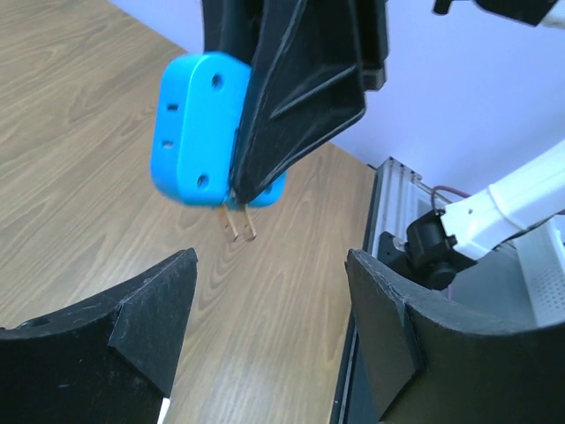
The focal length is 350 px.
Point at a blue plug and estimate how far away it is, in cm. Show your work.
Pixel: (203, 86)
Opposite edges: (191, 205), (206, 53)
Apparent size = sqrt((206 - 191)^2 + (205 - 53)^2) = 153 px
Actual size: about 5.2 cm
Distance = focal length * actual size / apparent size = 350 * 5.2 / 153 = 11.9 cm
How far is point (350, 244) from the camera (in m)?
0.568
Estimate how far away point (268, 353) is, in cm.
39.8
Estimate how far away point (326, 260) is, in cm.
52.3
